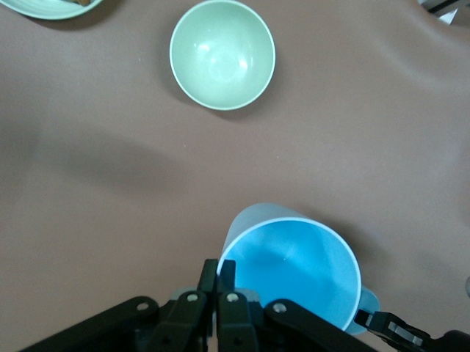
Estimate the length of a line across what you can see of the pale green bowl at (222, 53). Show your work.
True size ≈ 13.5 cm
Opposite edges: (170, 55), (275, 55)
Size in pixels = 275 − 170 = 105 px
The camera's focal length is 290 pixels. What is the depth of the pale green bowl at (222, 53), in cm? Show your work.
Depth = focal length × true size / size in pixels = 290 × 13.5 / 105 = 37.3 cm
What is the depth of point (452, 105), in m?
0.462
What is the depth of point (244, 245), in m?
0.225
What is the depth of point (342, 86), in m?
0.437
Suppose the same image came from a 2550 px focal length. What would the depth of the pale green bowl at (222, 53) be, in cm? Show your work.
Depth = focal length × true size / size in pixels = 2550 × 13.5 / 105 = 327.9 cm
